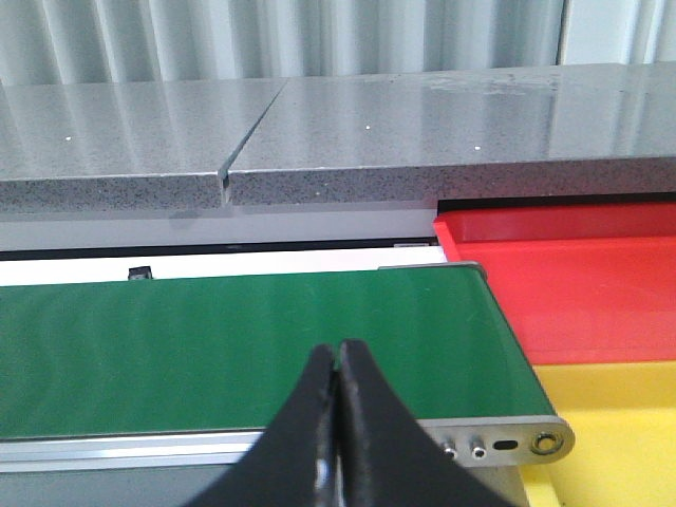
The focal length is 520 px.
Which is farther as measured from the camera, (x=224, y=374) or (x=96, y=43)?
(x=96, y=43)

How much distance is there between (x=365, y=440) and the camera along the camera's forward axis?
76 millimetres

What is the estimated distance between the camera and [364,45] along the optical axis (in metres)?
1.046

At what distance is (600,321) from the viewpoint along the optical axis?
0.428m

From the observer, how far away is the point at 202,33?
1.050 m

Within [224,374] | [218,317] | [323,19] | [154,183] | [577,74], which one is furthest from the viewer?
[323,19]

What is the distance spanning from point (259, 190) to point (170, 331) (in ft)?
0.765

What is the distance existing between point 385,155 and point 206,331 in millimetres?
300

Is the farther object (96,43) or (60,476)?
(96,43)

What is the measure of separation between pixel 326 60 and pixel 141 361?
0.886m

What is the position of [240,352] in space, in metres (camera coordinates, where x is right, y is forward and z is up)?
(-0.056, 0.306, -0.065)

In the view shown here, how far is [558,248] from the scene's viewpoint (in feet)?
1.783

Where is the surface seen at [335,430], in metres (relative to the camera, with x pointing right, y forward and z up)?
(0.000, 0.088, -0.032)

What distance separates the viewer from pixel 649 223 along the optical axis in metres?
0.547

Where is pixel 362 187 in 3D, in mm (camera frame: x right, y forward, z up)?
(29, 530, 55)

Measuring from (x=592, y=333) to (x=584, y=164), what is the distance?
0.180 metres

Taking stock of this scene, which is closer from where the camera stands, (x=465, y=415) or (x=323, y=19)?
(x=465, y=415)

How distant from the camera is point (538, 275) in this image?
19.74 inches

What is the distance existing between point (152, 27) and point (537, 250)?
0.865m

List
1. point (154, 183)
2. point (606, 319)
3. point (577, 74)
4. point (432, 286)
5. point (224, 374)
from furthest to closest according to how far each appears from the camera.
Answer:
point (577, 74), point (154, 183), point (606, 319), point (432, 286), point (224, 374)

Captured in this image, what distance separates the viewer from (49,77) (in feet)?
3.624

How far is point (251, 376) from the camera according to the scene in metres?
0.287

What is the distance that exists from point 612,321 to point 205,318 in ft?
1.058
